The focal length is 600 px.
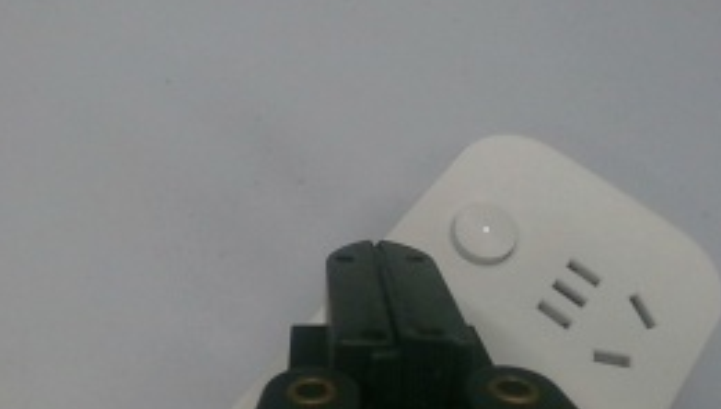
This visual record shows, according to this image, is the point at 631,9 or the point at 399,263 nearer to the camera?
the point at 399,263

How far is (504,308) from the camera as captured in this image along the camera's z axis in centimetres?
12.7

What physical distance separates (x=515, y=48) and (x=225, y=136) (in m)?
0.100

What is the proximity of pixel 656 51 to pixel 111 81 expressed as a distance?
17.9 cm

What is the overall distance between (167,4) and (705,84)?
18.0 centimetres

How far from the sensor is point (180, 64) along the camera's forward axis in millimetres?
191

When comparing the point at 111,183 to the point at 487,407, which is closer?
the point at 487,407

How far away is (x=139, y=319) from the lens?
148mm

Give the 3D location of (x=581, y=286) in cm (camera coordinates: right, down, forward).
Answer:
(4.7, 1.8, 13.1)

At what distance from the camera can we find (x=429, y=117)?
0.190m

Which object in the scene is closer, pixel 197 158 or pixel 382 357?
pixel 382 357

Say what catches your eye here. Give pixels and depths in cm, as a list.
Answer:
- round button [484, 230]: 13.4 cm

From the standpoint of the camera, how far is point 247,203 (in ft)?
0.552

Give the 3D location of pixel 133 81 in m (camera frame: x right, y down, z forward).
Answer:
(-0.071, -0.038, 0.186)

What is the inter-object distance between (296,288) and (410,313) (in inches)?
3.12

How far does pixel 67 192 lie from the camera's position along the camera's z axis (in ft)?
0.538

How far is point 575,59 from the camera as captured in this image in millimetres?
208

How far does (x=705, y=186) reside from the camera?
188mm
